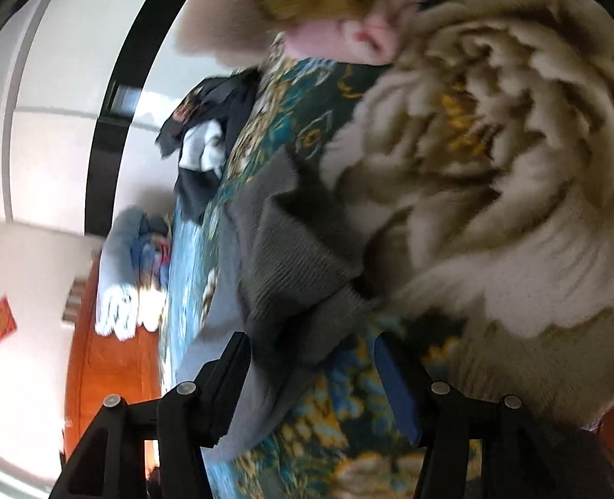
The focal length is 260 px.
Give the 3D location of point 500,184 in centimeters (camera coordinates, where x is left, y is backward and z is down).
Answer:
(-7.2, -7.8, -2.6)

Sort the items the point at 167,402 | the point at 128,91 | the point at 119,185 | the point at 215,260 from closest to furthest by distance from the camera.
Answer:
the point at 167,402 < the point at 215,260 < the point at 119,185 < the point at 128,91

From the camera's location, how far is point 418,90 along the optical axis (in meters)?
0.113

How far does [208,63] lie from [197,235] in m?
1.443

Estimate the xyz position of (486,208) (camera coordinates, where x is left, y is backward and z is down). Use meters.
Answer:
(-0.068, -0.082, -0.017)

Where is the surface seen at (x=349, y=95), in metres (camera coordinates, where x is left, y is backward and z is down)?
(-0.030, -0.168, -0.114)

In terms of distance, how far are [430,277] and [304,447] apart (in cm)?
14.2

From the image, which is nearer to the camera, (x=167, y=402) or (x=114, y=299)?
(x=167, y=402)

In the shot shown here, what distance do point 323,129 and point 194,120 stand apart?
400mm

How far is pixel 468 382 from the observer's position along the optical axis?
0.076 meters

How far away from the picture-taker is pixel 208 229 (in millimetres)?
528

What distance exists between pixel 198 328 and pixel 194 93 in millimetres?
448

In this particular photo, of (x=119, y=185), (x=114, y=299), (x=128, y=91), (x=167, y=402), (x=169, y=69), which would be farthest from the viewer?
(x=128, y=91)

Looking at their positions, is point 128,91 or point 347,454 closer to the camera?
point 347,454

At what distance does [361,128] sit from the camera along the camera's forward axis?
0.149 metres

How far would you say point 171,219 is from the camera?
1.704 meters

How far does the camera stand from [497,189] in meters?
0.079

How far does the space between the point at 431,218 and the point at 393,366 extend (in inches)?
2.45

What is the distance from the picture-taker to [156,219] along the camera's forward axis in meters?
1.557

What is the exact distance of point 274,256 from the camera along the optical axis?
0.406 feet

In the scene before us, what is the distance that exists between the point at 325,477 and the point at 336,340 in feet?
0.325

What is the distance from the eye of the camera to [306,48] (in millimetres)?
168

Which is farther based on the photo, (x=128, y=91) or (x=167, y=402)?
(x=128, y=91)
